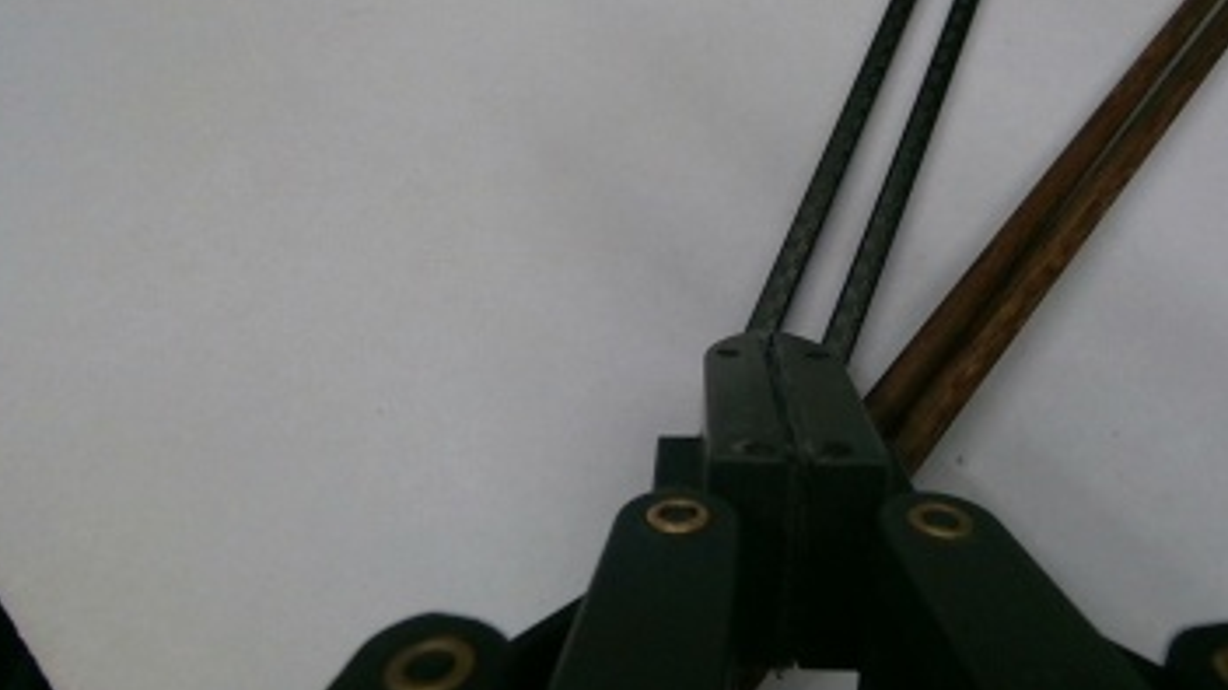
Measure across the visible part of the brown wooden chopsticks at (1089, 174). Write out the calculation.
True span ≈ 1.1 cm
Endpoints: (1062, 154), (1115, 194)
Span in the image = √((1115 - 1062)² + (194 - 154)²) = 66 px
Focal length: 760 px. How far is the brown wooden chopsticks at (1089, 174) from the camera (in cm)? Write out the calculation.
Distance = focal length · true span / span in the image = 760 · 1.1 / 66 = 12.7 cm
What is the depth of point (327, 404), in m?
0.125
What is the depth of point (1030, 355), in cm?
12.1
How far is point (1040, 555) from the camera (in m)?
0.111
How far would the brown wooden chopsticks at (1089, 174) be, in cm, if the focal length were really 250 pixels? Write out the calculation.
Distance = focal length · true span / span in the image = 250 · 1.1 / 66 = 4.2 cm
